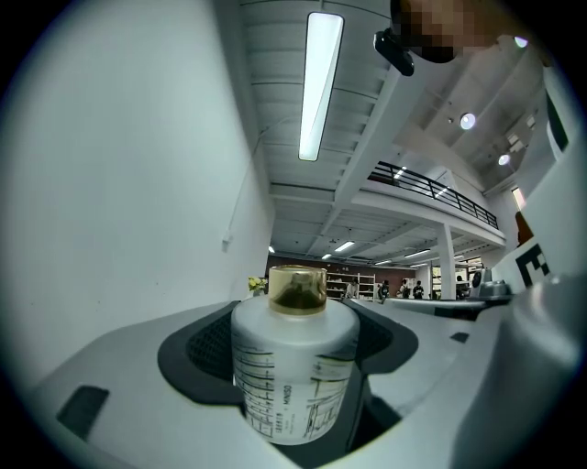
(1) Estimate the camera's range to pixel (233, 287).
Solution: 48.9 in
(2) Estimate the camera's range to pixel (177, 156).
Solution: 17.1 in
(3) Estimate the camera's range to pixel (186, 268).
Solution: 23.6 in
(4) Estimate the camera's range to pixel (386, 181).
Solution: 92.9 in
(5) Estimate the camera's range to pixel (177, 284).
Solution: 21.0 in
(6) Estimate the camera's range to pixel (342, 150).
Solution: 57.2 in
